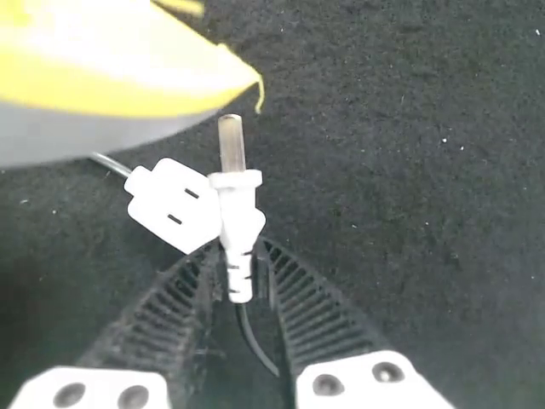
What is the distance between the camera and point column 240, row 164?
[A] 243mm
[B] 56mm
[C] 117mm
C
How long would a straight line from point column 197, row 326 to point column 463, row 216 be?
[A] 150mm
[B] 277mm
A
Need to know the nearer one: point column 463, row 216 or point column 140, row 267.
[A] point column 140, row 267
[B] point column 463, row 216
A
how far away is point column 534, row 197 from the camera in this shot
[A] 107mm
[B] 364mm
[C] 197mm
C
distance from camera to point column 391, row 130?
[A] 189mm
[B] 133mm
[C] 65mm
[D] 93mm
A
Relative to the camera, is point column 197, row 326 nearer than point column 484, row 310?
[A] No
[B] Yes
B
What's the length of the vector from point column 140, row 267 to point column 391, row 130?
[A] 37mm
[B] 132mm
[C] 20mm
[D] 70mm
B
